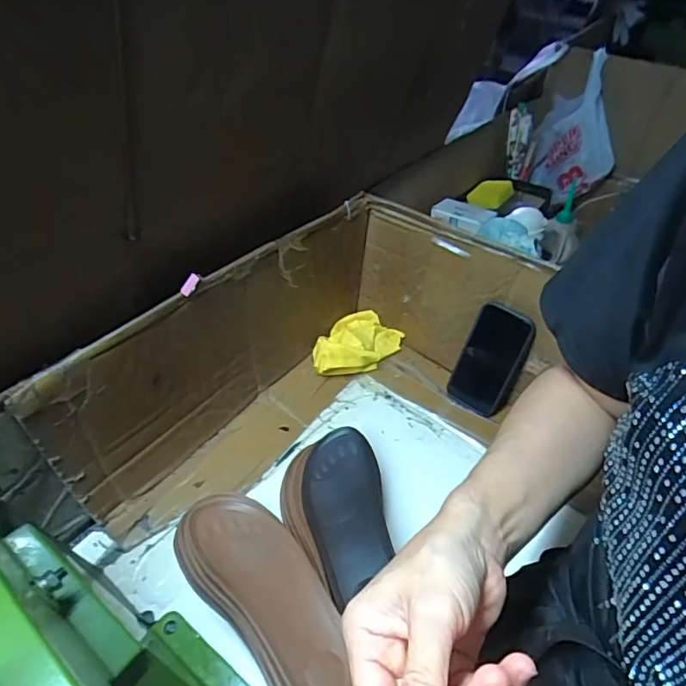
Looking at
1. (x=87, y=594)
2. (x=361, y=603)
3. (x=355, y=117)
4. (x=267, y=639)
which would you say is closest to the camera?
(x=361, y=603)

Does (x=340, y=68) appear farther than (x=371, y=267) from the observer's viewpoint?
No

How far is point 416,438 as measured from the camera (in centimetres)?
72.8

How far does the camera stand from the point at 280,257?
66.6 cm

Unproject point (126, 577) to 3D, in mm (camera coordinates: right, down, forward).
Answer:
(-252, 273, 577)

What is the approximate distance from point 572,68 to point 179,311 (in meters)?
0.989

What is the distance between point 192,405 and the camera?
0.683m

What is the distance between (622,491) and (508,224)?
18.83 inches

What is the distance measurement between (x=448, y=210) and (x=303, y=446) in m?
0.528

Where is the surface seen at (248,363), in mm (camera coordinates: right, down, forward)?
(-141, 31, 741)

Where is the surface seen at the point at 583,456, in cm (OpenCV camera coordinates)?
(17.7, 8.3, 36.6)

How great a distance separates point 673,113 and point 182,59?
1106 millimetres

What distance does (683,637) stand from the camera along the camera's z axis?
0.227 meters

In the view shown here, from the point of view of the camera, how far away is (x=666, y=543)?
224 mm

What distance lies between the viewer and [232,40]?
0.418 meters

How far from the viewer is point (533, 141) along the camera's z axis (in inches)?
42.99

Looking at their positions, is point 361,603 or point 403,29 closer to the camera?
point 361,603

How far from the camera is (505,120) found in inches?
41.07

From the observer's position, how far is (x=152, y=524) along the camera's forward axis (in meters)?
0.622

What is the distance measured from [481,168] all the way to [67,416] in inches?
36.59

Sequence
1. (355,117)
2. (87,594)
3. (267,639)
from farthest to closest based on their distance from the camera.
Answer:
(355,117) > (267,639) > (87,594)

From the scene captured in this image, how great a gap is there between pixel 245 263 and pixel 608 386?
429 millimetres
